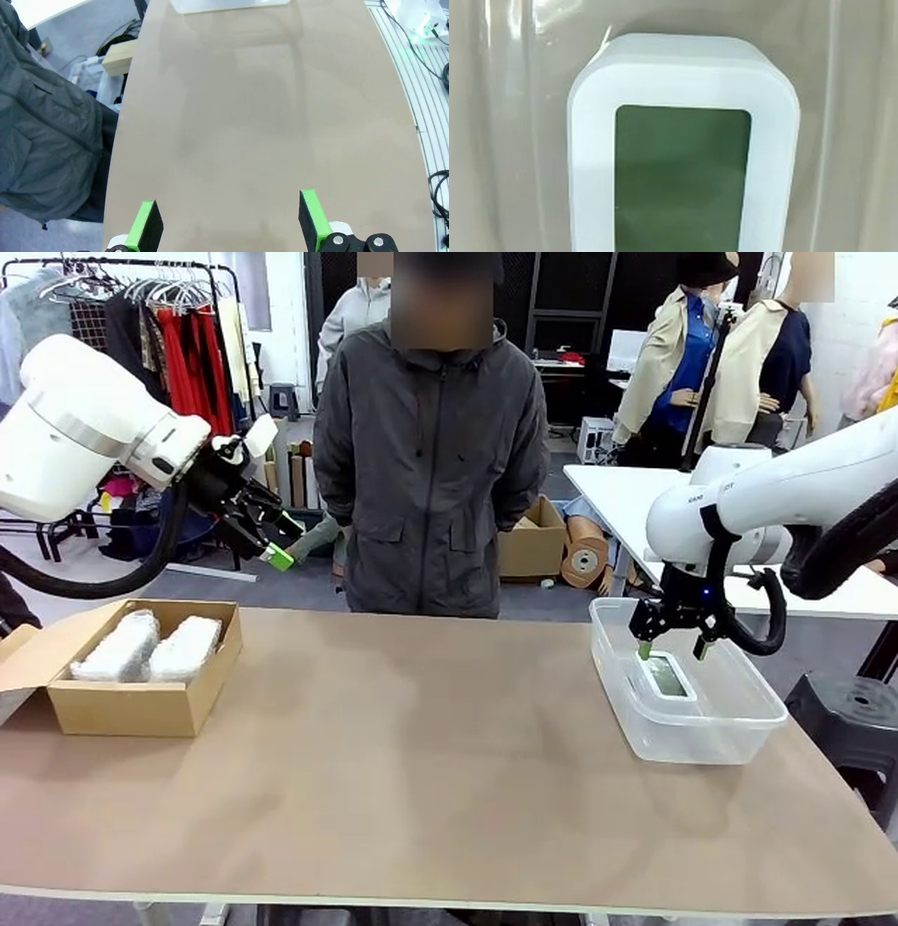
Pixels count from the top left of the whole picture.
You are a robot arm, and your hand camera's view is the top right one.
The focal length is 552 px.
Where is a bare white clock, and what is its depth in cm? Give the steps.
Pixel: (683, 215)
Endpoints: (573, 215), (785, 220)
Size in the image = √((785 - 573)² + (220 - 215)²) = 212 px
Physical size ≈ 6.7 cm
Depth = focal length × physical size / size in the image = 552 × 6.7 / 212 = 17.4 cm
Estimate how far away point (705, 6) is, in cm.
19.7
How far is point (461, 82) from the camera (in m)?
0.206
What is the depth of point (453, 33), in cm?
19.9
